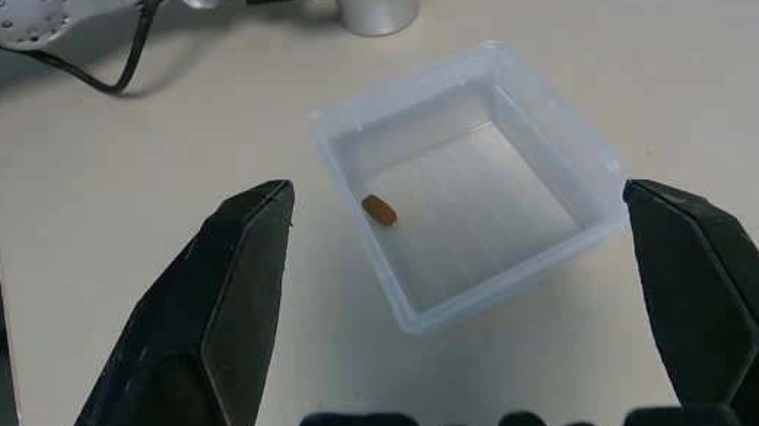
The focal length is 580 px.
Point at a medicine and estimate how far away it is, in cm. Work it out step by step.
Pixel: (380, 209)
Edges: (365, 198), (393, 222)
Size in pixels = √((393 - 365)² + (222 - 198)²) = 37 px
True size ≈ 2.0 cm
Distance = focal length × true size / size in pixels = 580 × 2.0 / 37 = 31.4 cm
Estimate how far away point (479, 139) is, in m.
0.331
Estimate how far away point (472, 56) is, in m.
0.307
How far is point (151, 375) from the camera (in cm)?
7.2
